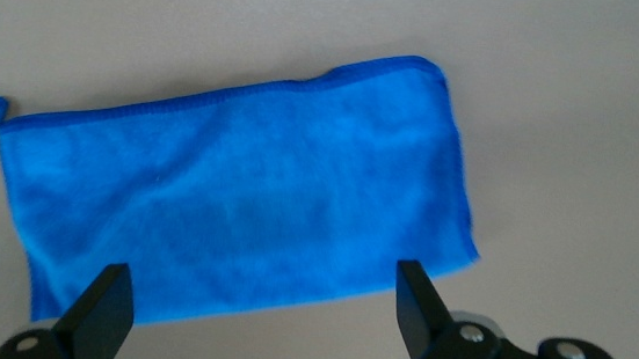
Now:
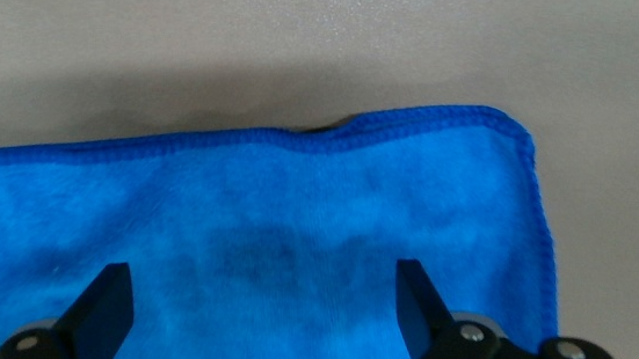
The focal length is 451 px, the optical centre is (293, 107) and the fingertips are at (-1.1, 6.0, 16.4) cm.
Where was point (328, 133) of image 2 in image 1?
[318, 79]
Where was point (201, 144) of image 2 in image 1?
[240, 93]
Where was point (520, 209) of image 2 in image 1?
[442, 118]
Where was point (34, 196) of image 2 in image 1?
[138, 135]
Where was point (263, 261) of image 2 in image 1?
[284, 165]
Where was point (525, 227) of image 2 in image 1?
[446, 130]
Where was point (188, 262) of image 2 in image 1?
[237, 169]
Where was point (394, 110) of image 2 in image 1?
[358, 63]
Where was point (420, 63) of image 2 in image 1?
[372, 32]
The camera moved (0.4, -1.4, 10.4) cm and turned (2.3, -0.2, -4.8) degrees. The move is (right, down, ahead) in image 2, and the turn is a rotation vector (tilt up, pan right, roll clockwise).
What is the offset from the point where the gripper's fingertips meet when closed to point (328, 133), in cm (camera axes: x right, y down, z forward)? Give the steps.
Match in image 1: (318, 79)
Lens distortion: small
Without the rotation = (318, 79) rotated by (-2.3, 0.2, 4.8) degrees = (321, 99)
Shift in y = 99 - 133 = -34 px
Pixels from centre = 99 - 107 = -8 px
Depth = (focal length * move down - pixels from centre * move ahead) / shift = (451 * (-1.4) - (-8) * 10.4) / (-34) = (-631.4 - (-83.2)) / (-34) = -548.2 / (-34) = 16.1 cm
Right of the camera = (x - centre x) * depth / focal length = (328 - 293) * 16.1 / 451 = 1.2 cm
Down from the camera = (y - centre y) * depth / focal length = (133 - 107) * 16.1 / 451 = 0.9 cm
From the fingertips = (right, down, depth) - fingertips = (1.2, 0.9, 16.1) - (-1.1, 6.0, 16.4) = (2.3, -5.1, -0.3) cm
Between the fingers? no
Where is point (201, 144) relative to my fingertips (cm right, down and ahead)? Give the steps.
Match in image 1: (240, 93)
Lens distortion: small
Without the rotation = (240, 93) rotated by (-2.3, 0.2, 4.8) degrees = (242, 107)
Shift in x = 242 - 201 = 41 px
Pixels from centre = 242 - 293 = -51 px
Depth = (focal length * move right - pixels from centre * move ahead) / shift = (451 * 0.4 - (-51) * 10.4) / 41 = (180.4 - (-530.4)) / 41 = 710.8 / 41 = 17.3 cm
Right of the camera = (x - centre x) * depth / focal length = (201 - 293) * 17.3 / 451 = -3.5 cm
Down from the camera = (y - centre y) * depth / focal length = (144 - 107) * 17.3 / 451 = 1.4 cm
From the fingertips = (right, down, depth) - fingertips = (-3.5, 1.4, 17.3) - (-1.1, 6.0, 16.4) = (-2.4, -4.6, 0.9) cm
Between the fingers? no
